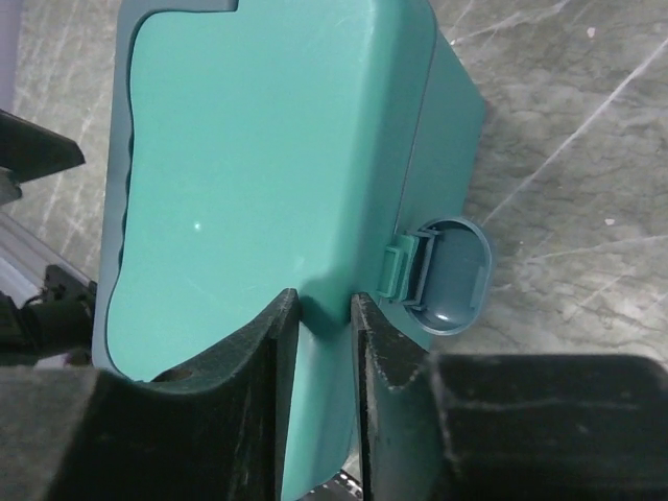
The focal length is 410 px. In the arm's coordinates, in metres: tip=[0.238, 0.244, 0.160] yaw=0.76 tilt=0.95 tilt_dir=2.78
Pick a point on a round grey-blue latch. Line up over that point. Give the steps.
Round grey-blue latch: pixel (436, 266)
Spot straight below the gripper: (333, 293)
Gap right in the picture: about 0.025 m
Gap up in the picture: about 0.007 m
Picture right, in the arm's axes = (cos(yaw), sin(yaw)) = (cos(0.76), sin(0.76)) = (0.725, 0.689)
Picture up, in the arm's axes = (-sin(yaw), cos(yaw)) = (-0.689, 0.725)
Move = gap right * picture right + gap up * picture up = 0.025 * (0.725, 0.689) + 0.007 * (-0.689, 0.725) = (0.013, 0.022) m
Target = tip + move = (0.238, 0.244) + (0.013, 0.022) = (0.251, 0.266) m
Length of the move = sqrt(0.013^2 + 0.022^2) = 0.026 m
Lined up already (within 0.02 m)? 0.026 >= 0.02, so no
